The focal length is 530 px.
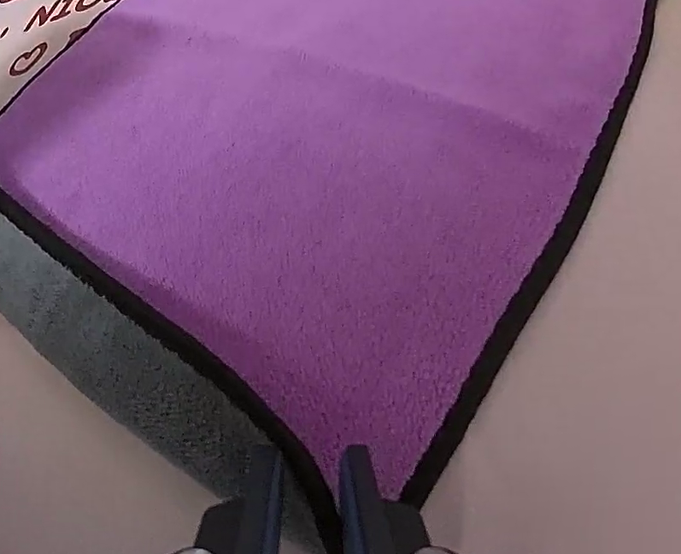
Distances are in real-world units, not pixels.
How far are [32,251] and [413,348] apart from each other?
0.15 m

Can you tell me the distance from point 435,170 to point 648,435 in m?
0.11

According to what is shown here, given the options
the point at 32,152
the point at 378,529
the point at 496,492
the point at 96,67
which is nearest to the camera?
the point at 378,529

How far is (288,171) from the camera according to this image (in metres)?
0.19

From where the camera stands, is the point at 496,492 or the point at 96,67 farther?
the point at 96,67

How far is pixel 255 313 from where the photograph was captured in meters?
0.17

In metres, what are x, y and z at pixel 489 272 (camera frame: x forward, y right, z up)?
(0.160, 0.047, 0.002)

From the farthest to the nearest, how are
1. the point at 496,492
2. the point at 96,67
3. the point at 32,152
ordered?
the point at 96,67 > the point at 32,152 > the point at 496,492

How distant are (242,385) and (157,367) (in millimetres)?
29

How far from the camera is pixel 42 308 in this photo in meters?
0.17

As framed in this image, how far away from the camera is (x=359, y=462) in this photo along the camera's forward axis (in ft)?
0.35

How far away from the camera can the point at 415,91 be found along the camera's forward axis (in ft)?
0.65

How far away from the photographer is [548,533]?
4.97 inches

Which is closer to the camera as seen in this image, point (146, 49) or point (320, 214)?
point (320, 214)

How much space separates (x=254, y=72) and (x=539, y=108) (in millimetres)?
122

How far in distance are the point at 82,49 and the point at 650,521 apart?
34.5 cm

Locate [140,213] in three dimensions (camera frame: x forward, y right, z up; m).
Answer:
(0.193, -0.078, 0.026)

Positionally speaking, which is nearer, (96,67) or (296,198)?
(296,198)

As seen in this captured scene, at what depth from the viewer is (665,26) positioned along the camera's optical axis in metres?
0.21

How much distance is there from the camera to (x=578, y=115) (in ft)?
0.60

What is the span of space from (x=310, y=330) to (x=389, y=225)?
44mm

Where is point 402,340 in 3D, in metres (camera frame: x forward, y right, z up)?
(0.155, 0.018, -0.019)

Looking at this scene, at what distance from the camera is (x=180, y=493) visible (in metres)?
0.15
